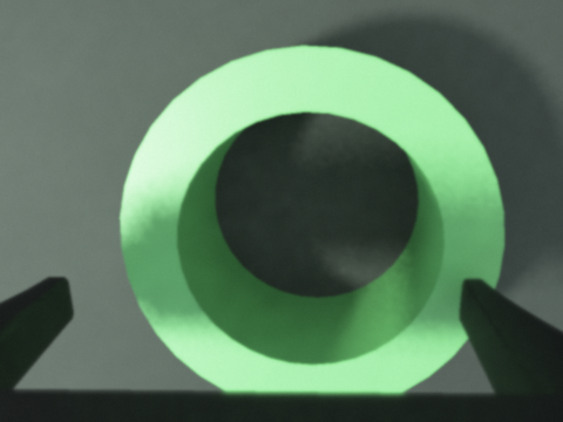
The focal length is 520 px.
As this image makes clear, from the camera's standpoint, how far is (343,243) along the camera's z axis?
197mm

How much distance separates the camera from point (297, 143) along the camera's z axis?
18.8 centimetres

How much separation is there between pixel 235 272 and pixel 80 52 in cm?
9.6

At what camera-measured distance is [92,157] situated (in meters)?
0.198

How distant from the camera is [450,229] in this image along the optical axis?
142 millimetres

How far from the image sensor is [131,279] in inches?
6.14

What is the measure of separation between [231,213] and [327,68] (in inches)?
3.17

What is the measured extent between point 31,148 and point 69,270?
4.9 cm

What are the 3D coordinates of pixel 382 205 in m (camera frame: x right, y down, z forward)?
(0.038, -0.002, 0.191)

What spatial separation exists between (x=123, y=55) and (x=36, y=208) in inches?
2.71

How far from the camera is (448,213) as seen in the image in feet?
0.463

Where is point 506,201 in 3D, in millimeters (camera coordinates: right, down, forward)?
(82, -4, 186)

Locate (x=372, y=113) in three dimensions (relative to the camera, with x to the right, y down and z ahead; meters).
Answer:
(0.024, -0.026, 0.136)

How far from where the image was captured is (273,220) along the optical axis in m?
0.197

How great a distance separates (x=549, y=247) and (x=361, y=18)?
108 mm

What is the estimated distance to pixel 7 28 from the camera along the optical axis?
0.618 ft

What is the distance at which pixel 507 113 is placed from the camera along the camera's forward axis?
0.584ft

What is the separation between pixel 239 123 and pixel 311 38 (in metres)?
0.056
